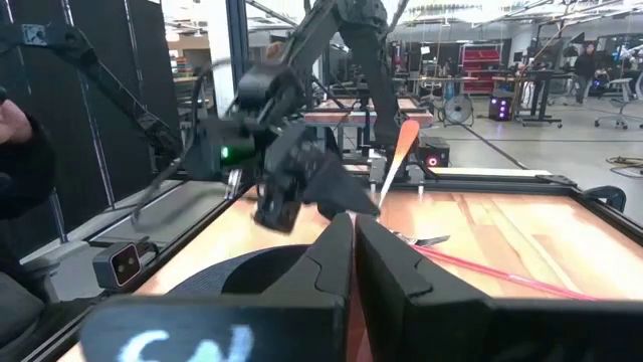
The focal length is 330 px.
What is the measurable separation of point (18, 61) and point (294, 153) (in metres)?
2.47

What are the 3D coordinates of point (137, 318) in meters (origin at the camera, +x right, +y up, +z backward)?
(-0.019, -0.014, -0.033)

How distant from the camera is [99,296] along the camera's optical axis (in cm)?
42.7

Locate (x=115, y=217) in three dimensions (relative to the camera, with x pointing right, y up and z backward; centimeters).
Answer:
(-168.6, -31.0, -264.7)

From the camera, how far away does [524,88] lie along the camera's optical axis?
14.758 feet

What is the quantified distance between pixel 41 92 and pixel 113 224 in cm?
105.3

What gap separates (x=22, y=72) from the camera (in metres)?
1.94

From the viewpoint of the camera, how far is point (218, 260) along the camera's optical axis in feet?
1.71

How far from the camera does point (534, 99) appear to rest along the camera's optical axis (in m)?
4.53

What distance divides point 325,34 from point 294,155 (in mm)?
233

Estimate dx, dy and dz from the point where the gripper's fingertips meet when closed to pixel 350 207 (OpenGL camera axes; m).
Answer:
(0.022, -0.012, -0.252)

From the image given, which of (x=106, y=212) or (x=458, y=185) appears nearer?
(x=458, y=185)

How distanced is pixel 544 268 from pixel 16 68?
8.805 ft

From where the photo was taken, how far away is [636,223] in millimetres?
572

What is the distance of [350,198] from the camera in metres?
0.36

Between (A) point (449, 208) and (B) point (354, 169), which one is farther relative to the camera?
(B) point (354, 169)

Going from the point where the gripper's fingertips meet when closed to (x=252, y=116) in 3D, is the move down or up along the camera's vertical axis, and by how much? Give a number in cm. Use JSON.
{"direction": "up", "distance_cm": 9.6}

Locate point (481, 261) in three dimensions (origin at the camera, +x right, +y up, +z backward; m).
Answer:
(0.251, -0.128, -0.504)

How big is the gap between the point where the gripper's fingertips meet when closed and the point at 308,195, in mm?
240

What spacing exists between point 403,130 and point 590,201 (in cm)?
42.5

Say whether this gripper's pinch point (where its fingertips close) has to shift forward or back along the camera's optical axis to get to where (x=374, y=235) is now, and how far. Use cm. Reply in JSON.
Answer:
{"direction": "back", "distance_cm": 2.2}

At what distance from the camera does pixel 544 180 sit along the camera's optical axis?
2.670 feet

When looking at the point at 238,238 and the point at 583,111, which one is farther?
the point at 583,111

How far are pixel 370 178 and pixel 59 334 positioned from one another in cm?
64.2

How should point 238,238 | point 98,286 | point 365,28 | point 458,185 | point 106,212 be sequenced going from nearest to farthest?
point 98,286 < point 365,28 < point 238,238 < point 458,185 < point 106,212

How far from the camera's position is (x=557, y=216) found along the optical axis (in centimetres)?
64.7

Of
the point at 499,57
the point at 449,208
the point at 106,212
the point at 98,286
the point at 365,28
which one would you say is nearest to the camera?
the point at 98,286
